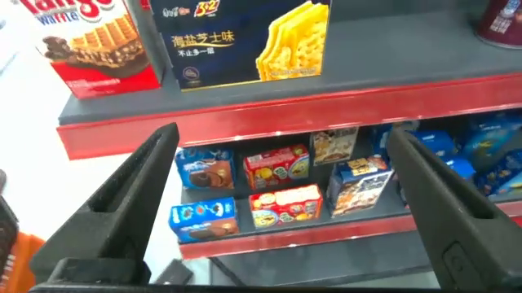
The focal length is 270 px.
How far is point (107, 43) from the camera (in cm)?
25.8
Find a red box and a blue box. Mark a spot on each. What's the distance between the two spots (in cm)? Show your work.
Red box: pixel (289, 206), depth ≈ 58.6 cm
Blue box: pixel (201, 220), depth ≈ 56.3 cm
Difference across the image ≈ 18.4 cm
Depth difference = 58.6 - 56.3 = 2.3 cm
Straight-line distance = √(difference across the image² + depth difference²) = √(18.4² + 2.3²) = 18.5 cm
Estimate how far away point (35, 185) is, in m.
1.391
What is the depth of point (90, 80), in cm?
28.6
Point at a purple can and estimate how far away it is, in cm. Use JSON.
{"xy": [499, 31], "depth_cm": 32.1}
